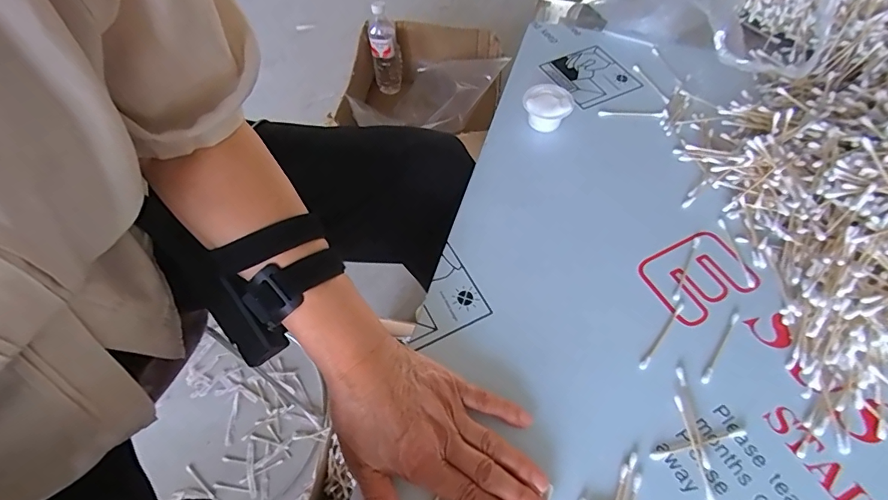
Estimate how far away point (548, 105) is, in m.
0.48
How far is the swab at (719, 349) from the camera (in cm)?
36.0
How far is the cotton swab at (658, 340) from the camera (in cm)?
37.1
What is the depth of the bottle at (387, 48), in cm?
115.1
